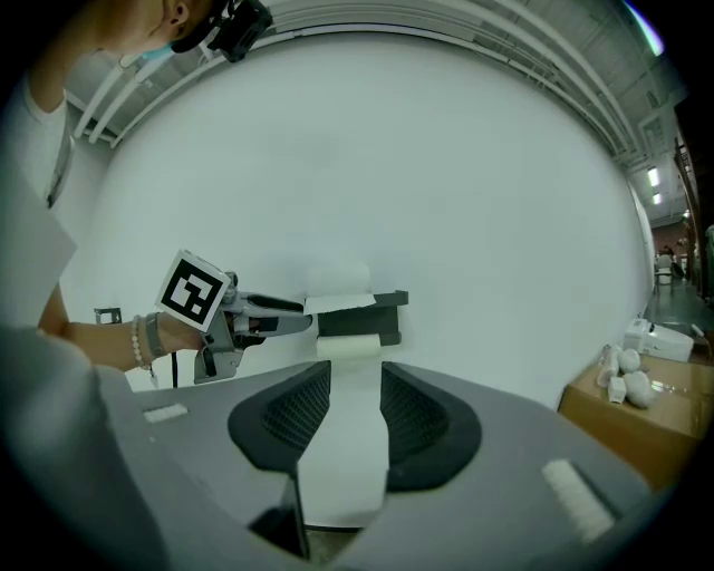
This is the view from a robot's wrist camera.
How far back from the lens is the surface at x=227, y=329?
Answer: The surface at x=227, y=329 appears at a camera distance of 162 millimeters.
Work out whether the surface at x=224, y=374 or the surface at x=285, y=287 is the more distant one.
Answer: Checking the surface at x=224, y=374 against the surface at x=285, y=287, the farther from the camera turns out to be the surface at x=285, y=287.
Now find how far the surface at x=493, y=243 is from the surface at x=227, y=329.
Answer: The segment joining the surface at x=227, y=329 and the surface at x=493, y=243 has a length of 512 millimeters.
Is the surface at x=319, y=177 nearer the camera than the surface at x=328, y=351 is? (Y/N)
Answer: N
